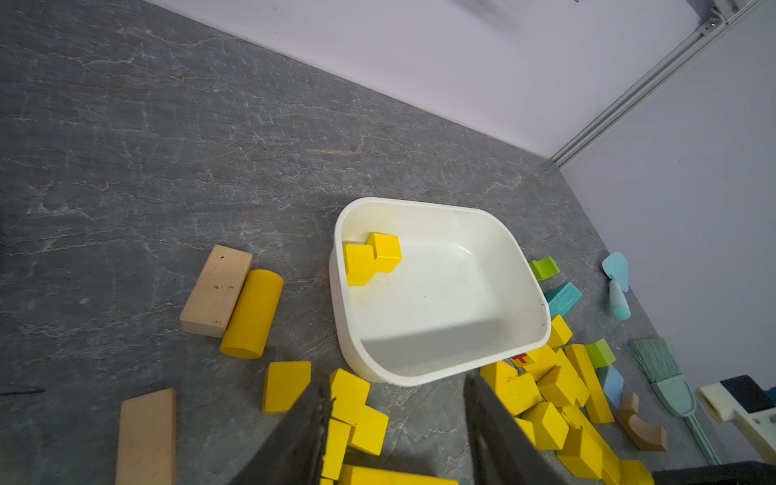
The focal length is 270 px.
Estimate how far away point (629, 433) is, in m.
0.36
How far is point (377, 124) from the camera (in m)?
0.47
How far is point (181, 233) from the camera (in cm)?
24.0
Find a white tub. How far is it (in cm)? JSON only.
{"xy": [461, 289], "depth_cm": 35.5}
